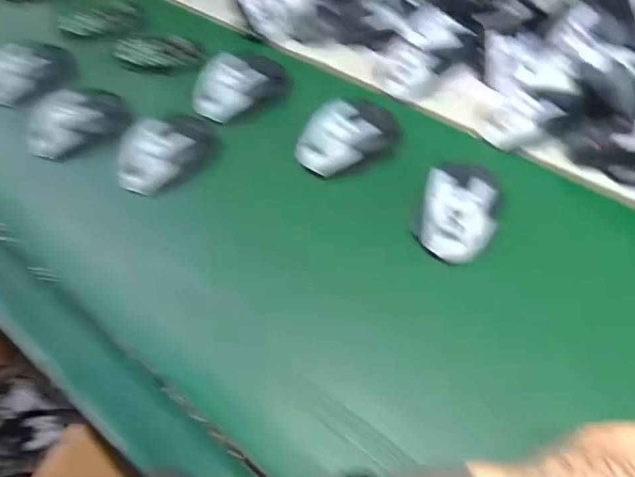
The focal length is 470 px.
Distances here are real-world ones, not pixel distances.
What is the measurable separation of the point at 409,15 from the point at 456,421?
553 mm

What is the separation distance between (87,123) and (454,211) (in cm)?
43.4

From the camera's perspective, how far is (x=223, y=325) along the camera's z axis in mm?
522

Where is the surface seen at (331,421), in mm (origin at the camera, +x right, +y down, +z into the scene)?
(18, 229, 594)

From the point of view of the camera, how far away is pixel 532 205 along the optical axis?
0.68 meters

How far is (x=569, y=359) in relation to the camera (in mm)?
655

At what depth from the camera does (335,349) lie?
0.62 m

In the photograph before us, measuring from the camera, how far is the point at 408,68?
56.3 cm

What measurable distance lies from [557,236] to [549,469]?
0.49 m

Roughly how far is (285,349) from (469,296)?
11.63 inches

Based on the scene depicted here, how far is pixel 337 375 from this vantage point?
2.025 ft

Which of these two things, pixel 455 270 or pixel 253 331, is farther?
pixel 455 270

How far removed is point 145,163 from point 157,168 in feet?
0.04

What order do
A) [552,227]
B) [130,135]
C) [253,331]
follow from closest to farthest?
1. [130,135]
2. [253,331]
3. [552,227]

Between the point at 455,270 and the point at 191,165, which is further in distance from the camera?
the point at 455,270

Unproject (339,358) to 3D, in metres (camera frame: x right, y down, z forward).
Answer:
(0.030, 0.158, 0.624)

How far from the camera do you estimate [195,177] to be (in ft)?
1.78

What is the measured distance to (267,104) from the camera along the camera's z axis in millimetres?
584

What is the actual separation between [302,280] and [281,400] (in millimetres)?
148

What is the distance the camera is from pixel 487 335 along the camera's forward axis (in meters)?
0.69

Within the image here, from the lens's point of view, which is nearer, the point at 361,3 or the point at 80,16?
the point at 361,3

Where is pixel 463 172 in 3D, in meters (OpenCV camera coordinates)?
(0.140, -0.064, 0.449)

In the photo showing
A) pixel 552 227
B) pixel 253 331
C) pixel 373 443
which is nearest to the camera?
pixel 253 331
